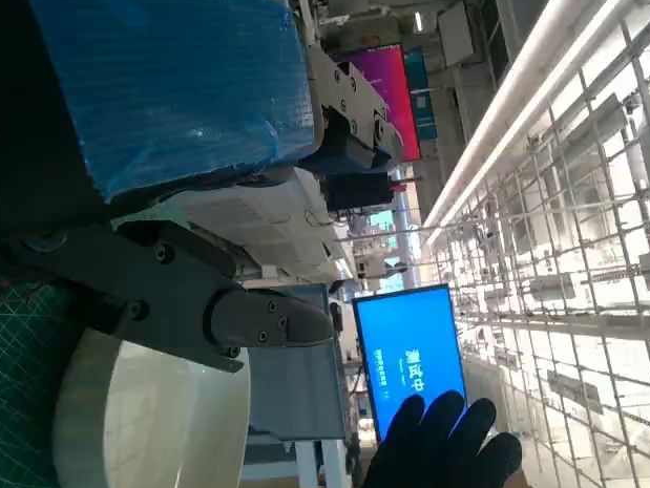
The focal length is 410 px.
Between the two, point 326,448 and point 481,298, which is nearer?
point 326,448

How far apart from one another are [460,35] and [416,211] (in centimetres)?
212.3

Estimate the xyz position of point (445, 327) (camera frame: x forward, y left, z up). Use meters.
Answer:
(1.438, -0.424, -0.295)

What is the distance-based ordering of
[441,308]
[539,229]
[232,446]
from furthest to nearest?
[539,229], [441,308], [232,446]

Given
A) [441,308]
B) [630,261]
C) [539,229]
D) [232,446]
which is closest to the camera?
[232,446]

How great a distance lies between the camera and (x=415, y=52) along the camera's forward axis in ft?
15.987

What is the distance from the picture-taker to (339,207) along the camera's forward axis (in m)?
2.225

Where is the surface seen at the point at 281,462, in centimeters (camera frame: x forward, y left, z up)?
(131.7, 13.9, -70.7)

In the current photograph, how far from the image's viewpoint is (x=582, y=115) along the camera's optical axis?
3.480 meters

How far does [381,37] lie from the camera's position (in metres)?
4.971

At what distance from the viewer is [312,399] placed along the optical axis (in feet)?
3.749

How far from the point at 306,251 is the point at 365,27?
3.274 meters

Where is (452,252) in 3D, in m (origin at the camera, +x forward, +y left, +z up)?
(5.569, -1.722, -0.115)

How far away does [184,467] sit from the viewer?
1.279 feet

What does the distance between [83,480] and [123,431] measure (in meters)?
0.086

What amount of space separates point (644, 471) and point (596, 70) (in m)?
3.258

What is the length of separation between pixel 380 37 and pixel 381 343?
4546mm

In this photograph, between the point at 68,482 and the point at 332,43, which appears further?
the point at 332,43

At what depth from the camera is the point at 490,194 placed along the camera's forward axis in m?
5.105

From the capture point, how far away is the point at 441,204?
17.786ft

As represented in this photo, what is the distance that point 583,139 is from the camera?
11.458 feet

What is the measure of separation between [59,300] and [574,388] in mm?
4863

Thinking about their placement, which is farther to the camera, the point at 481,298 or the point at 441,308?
the point at 481,298
